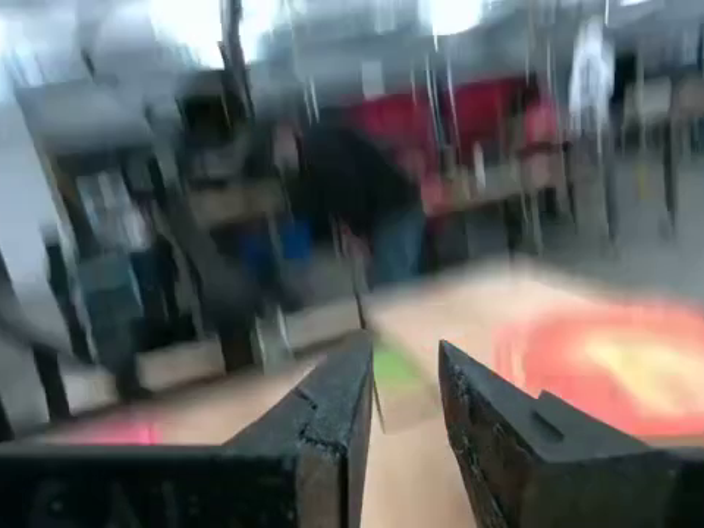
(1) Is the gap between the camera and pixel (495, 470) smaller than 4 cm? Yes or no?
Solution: no
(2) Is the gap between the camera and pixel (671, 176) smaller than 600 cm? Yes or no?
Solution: yes
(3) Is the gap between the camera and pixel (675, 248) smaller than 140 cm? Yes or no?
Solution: no
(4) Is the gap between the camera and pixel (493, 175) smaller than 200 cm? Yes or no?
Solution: no
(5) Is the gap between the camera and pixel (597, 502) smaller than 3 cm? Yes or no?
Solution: no
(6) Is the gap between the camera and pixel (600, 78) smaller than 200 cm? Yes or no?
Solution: no
